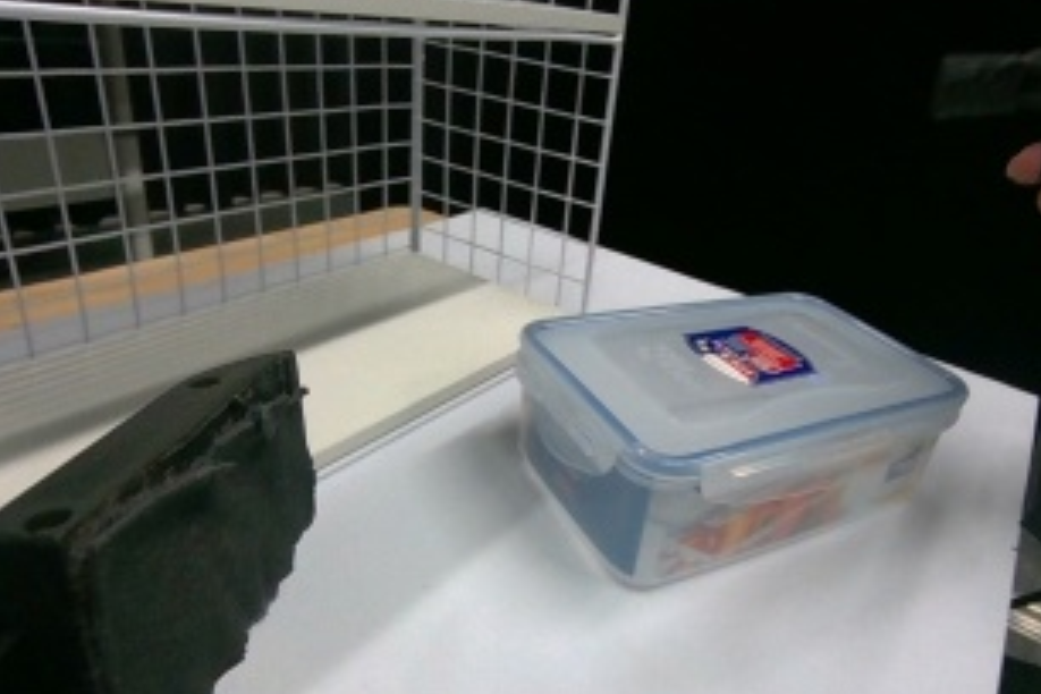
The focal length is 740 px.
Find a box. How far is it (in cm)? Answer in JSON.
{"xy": [736, 426], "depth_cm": 28.8}
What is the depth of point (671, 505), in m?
0.270
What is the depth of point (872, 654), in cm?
28.2
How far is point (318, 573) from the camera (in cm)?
28.1
